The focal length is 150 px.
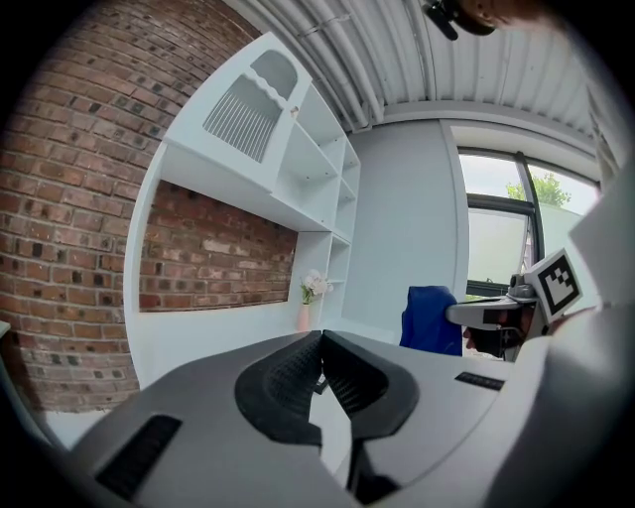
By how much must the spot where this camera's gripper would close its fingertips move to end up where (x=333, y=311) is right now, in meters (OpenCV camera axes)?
(0.088, 0.326, 0.866)

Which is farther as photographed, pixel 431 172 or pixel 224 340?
pixel 431 172

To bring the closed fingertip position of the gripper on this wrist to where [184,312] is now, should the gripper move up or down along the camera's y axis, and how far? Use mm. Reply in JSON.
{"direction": "down", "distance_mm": 150}

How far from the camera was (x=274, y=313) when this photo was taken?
2.517ft

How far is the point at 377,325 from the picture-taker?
3.563ft

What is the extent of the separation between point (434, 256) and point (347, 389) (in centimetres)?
121.8

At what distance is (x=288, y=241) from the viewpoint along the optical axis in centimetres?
93.0

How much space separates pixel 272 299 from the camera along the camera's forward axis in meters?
0.859

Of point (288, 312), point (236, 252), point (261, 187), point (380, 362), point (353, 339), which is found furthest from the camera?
point (288, 312)

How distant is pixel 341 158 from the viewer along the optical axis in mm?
777

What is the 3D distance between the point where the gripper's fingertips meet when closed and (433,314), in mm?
180

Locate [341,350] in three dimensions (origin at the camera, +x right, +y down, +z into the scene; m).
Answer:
(0.014, 0.060, 0.084)

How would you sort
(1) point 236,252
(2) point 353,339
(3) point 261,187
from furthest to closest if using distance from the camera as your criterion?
(1) point 236,252, (3) point 261,187, (2) point 353,339

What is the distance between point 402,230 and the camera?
1096mm

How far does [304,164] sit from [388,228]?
0.821 m

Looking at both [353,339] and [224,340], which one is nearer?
[353,339]

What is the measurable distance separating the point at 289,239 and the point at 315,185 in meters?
0.370

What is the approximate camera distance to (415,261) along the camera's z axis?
1.023 meters

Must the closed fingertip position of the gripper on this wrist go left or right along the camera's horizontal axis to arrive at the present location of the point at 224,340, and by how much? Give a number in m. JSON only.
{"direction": "left", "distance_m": 0.347}

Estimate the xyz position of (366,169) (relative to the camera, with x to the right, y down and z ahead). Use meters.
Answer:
(0.458, -0.841, 1.315)

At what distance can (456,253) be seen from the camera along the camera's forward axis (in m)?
0.878

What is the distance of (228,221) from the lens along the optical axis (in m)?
0.600

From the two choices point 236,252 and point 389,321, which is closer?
point 236,252

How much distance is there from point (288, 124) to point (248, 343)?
0.778 metres

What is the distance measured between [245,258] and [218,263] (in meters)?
0.136

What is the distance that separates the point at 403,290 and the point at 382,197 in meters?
0.789

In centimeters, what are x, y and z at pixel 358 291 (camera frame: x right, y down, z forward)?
(32.3, 30.0, 120.4)
